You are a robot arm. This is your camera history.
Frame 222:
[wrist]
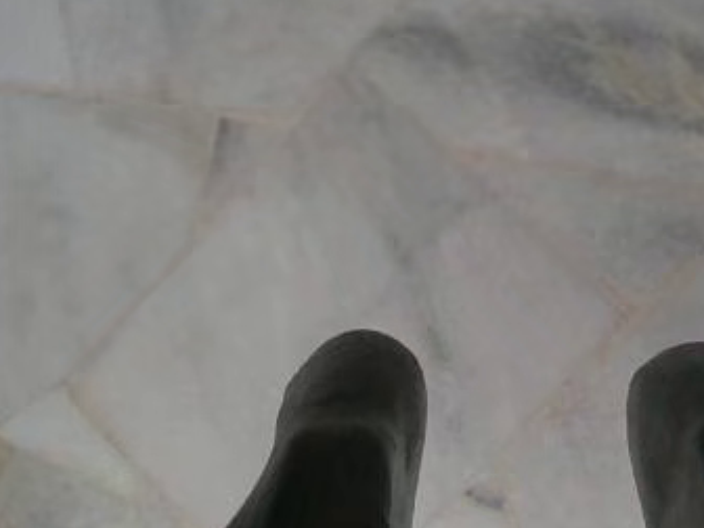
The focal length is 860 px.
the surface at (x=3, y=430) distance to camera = 0.798 metres
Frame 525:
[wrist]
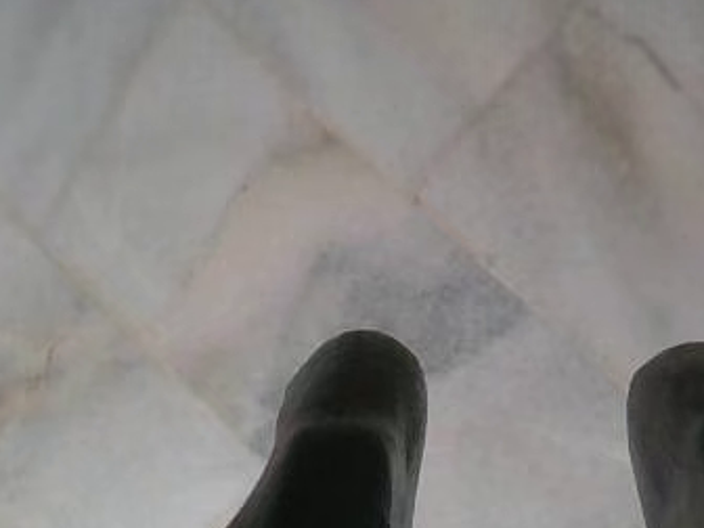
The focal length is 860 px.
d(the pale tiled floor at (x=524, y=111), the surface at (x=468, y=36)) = 0.073 metres
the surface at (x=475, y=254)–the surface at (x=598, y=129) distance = 0.130 metres
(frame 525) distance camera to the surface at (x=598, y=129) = 0.627 metres
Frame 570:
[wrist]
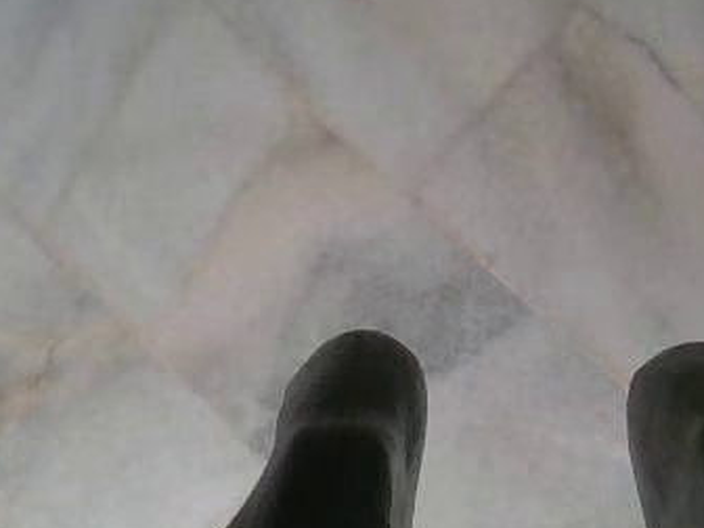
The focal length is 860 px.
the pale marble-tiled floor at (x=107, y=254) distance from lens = 0.762 metres
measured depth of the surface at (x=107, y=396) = 0.757 metres
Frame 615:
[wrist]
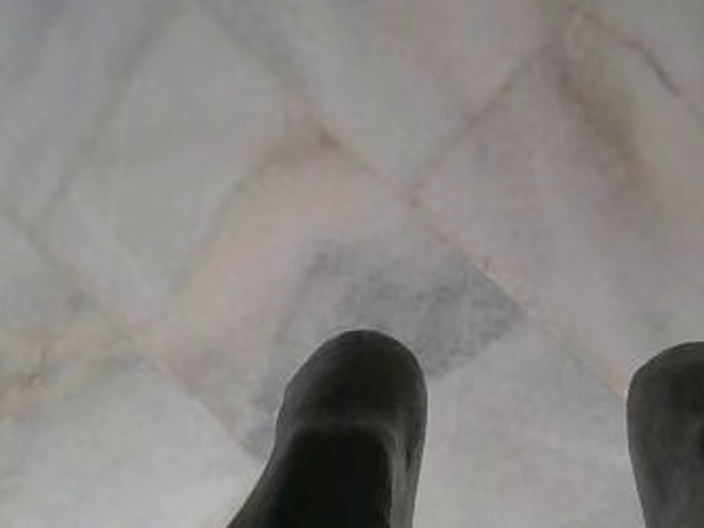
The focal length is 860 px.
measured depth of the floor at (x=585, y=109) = 0.631 metres
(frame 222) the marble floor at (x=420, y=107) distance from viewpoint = 0.697 metres
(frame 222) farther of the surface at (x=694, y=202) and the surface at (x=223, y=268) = the surface at (x=223, y=268)
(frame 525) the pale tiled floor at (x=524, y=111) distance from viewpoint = 0.646 metres
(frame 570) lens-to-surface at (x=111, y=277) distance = 0.760 metres
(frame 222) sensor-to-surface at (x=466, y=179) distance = 0.678 metres
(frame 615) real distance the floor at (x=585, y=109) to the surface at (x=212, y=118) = 0.300 metres
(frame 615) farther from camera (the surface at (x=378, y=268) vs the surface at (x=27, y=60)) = the surface at (x=27, y=60)
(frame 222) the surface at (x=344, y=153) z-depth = 0.714 metres
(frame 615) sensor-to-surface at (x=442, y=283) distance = 0.660 metres
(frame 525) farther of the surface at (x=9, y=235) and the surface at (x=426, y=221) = the surface at (x=9, y=235)
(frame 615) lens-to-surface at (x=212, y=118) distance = 0.730 metres
